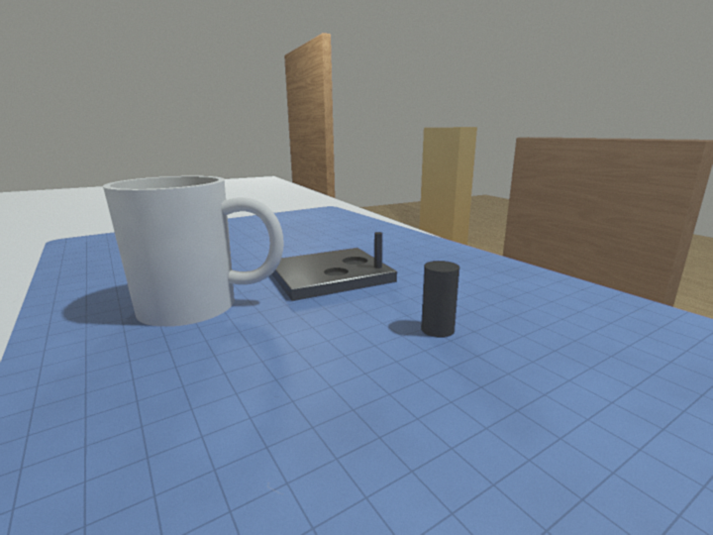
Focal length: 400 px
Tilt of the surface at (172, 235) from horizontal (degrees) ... 88
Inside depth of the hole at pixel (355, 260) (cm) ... 0.4
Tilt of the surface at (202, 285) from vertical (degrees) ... 2
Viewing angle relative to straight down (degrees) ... 71
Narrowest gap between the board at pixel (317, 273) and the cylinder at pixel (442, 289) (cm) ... 7.6
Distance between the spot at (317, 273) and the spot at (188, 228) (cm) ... 11.5
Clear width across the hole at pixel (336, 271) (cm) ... 2.2
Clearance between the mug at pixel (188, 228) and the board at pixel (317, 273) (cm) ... 2.0
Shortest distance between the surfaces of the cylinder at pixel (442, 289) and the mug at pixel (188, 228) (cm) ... 10.3
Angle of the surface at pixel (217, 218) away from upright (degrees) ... 2
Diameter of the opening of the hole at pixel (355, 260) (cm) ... 2.4
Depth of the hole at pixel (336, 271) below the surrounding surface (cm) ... 0.4
